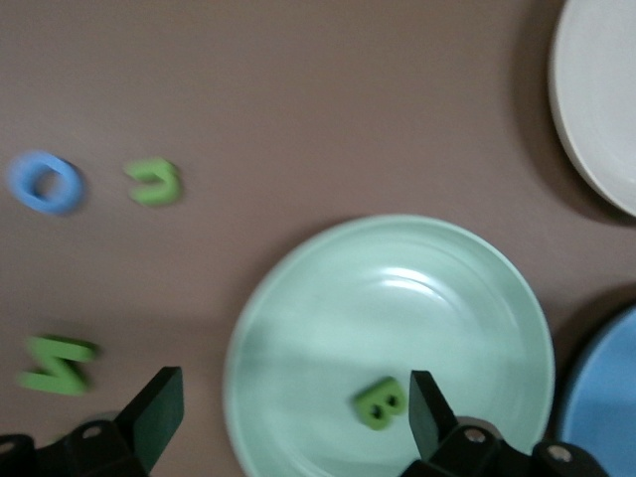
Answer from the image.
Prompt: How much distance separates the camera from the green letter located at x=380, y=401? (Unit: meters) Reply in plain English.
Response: The green letter located at x=380, y=401 appears at a camera distance of 0.236 m.

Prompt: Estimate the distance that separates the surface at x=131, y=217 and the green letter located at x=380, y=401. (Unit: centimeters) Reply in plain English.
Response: As the crow flies, the surface at x=131, y=217 to the green letter located at x=380, y=401 is 18.5 cm.

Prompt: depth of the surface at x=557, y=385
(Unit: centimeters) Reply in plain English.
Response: In this image, the depth of the surface at x=557, y=385 is roughly 26.6 cm.

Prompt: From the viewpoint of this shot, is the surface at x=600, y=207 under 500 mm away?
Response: Yes.

